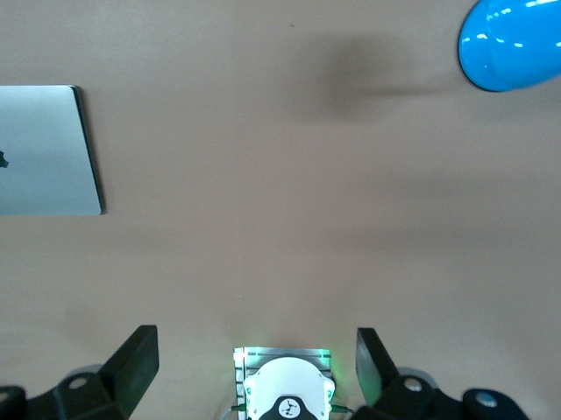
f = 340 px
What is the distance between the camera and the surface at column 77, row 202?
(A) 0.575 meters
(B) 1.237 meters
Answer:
A
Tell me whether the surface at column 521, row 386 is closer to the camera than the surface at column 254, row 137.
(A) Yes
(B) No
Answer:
B
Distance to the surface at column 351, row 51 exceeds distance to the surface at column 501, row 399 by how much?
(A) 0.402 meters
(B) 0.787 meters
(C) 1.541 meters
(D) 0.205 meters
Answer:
A
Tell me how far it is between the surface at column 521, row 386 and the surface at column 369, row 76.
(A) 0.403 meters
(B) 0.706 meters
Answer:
B
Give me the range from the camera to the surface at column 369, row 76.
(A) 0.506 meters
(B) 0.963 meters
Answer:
A
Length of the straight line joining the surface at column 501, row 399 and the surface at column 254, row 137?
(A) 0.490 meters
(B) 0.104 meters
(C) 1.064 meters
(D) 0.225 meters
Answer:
A
